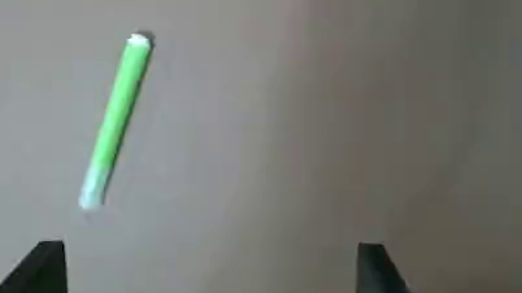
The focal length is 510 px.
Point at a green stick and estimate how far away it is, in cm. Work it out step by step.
Location: (116, 118)
Endpoints: (88, 210), (141, 35)
Span in pixels = √((141 − 88)² + (210 − 35)²) = 183 px
Actual span ≈ 13.0 cm
Distance = focal length × actual span / span in pixels = 510 × 13.0 / 183 = 36.2 cm
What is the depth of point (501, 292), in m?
0.335
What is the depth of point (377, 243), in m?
0.339
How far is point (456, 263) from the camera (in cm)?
33.6
